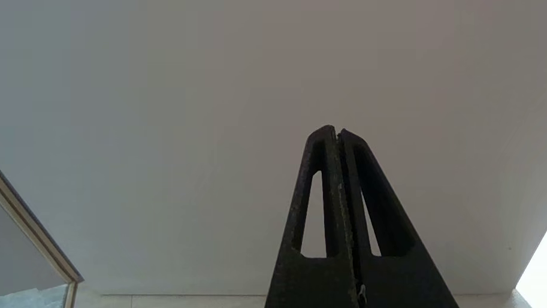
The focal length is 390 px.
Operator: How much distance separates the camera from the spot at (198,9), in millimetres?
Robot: 467
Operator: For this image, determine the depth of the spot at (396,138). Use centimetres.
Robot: 57.3
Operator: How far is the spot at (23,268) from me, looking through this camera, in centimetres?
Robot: 86.1
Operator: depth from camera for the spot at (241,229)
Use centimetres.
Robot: 73.0
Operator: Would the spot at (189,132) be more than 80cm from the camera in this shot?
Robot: no
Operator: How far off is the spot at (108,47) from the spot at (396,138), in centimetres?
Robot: 41.4
